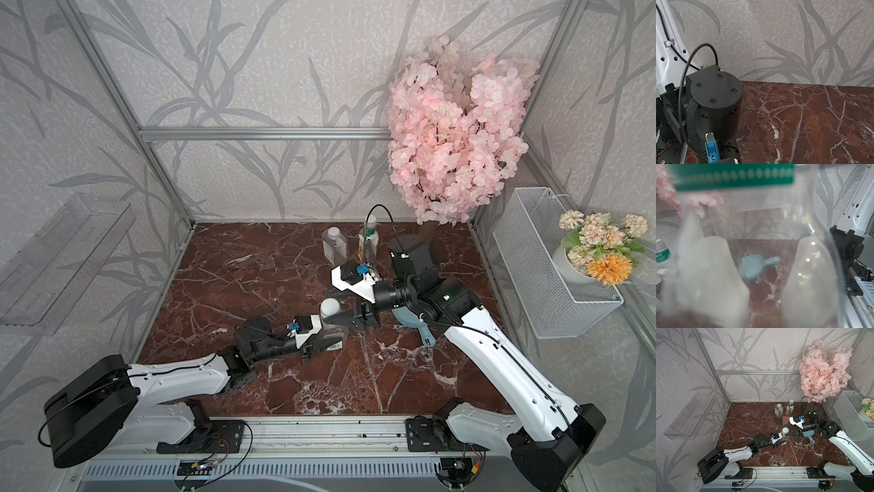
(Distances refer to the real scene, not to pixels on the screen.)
Between the spot at <699, 127> and the spot at <831, 137>, the distance is 0.462 m.
Depth-wise, of the spot at <699, 127> and the spot at <872, 21>, the nearer is the spot at <699, 127>.
From the look of it, the spot at <786, 24> is 0.722 m from the camera.
From the viewpoint of this photo, the spot at <692, 139> is 0.239 m away.
